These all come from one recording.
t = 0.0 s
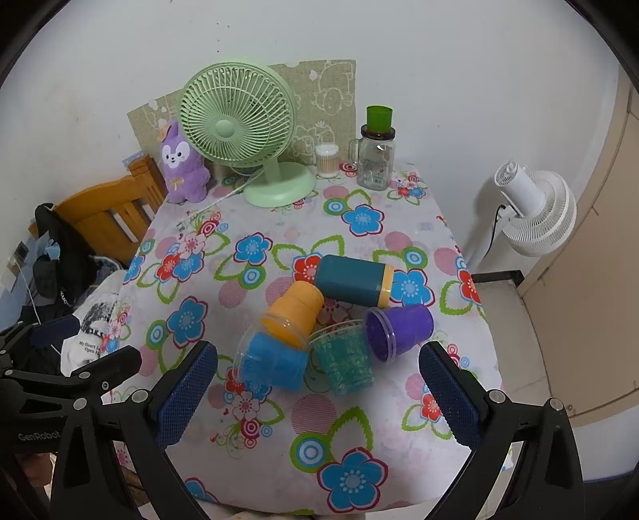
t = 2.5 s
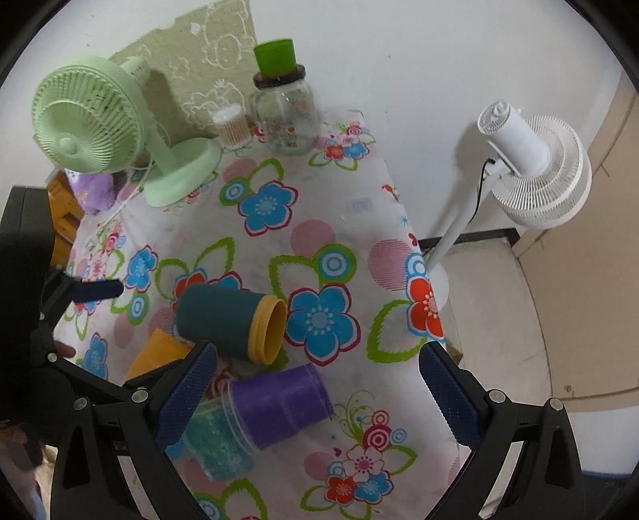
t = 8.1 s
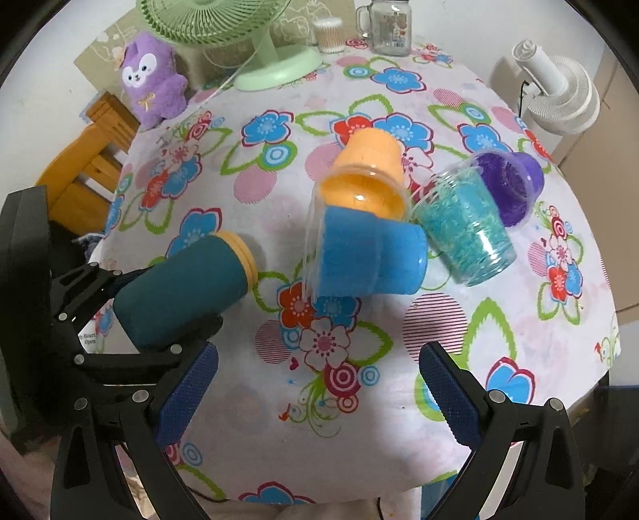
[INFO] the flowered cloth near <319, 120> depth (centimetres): 27
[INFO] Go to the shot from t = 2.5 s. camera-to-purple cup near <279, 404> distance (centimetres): 17
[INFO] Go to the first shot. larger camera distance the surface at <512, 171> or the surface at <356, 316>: surface at <512, 171>
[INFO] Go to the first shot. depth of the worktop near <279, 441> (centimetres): 26
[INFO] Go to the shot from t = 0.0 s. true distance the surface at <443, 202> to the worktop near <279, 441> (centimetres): 80
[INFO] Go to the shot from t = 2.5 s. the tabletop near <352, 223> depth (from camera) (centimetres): 30
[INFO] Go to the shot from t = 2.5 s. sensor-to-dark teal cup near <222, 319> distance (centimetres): 21
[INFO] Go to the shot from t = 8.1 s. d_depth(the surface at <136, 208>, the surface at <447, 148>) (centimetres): 7
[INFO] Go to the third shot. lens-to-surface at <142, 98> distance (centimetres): 29
